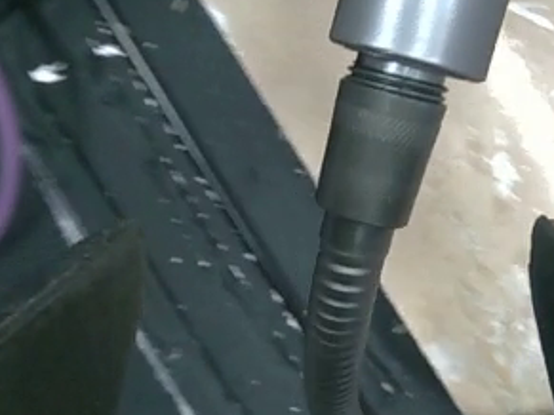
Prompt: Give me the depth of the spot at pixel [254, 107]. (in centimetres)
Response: 33.5 cm

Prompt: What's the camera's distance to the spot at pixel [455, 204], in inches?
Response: 12.8 in

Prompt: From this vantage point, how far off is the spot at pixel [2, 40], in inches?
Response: 13.2 in

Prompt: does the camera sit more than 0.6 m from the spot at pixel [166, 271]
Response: no

